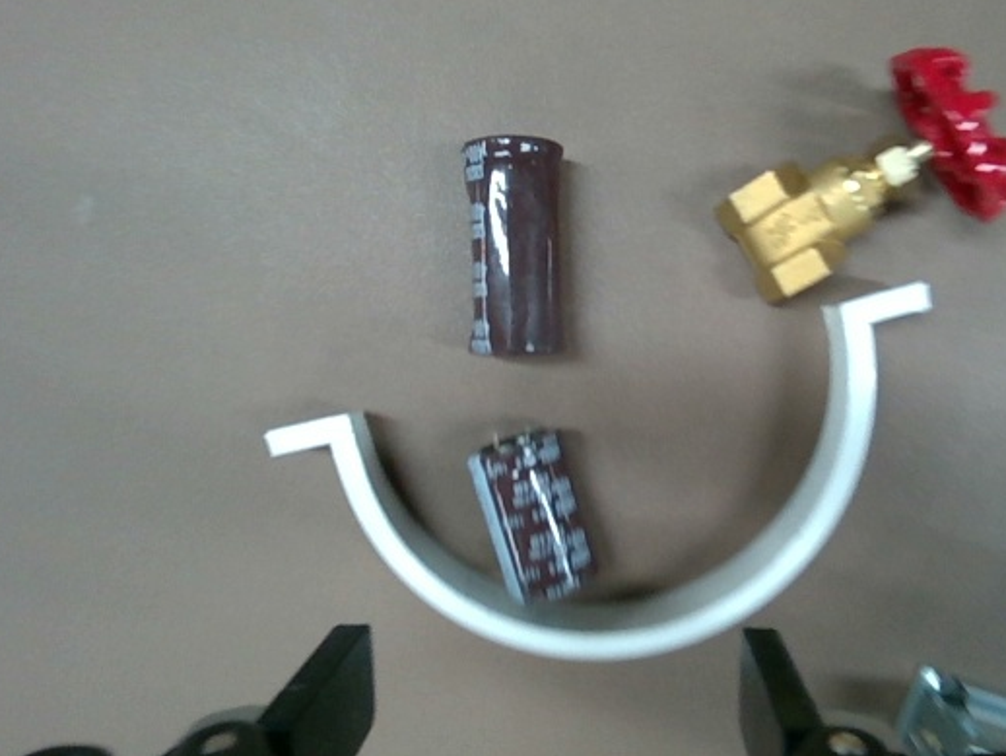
Suppose each object is pasted where the other one was. Is the red handle now to the right or left of the capacitor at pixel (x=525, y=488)?
Answer:
Left.
Would choosing the red handle be an error if the request was for whichever of the red handle and the capacitor is further left in the image?
Answer:
Yes.
For a loop over y counting up from 0 in top-left-origin pixel coordinates, which is reached first, the capacitor or the red handle?
Answer:
The red handle.
